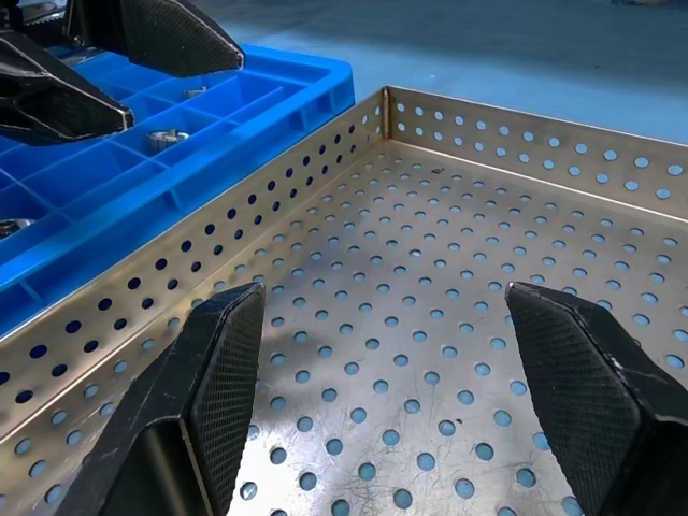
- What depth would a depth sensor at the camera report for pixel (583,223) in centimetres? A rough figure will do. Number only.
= 22
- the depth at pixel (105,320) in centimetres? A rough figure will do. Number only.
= 19
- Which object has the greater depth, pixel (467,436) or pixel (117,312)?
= pixel (117,312)
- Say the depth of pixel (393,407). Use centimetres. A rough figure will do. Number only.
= 16
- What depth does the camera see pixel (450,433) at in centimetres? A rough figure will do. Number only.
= 16
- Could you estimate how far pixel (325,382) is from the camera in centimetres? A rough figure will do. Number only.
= 17
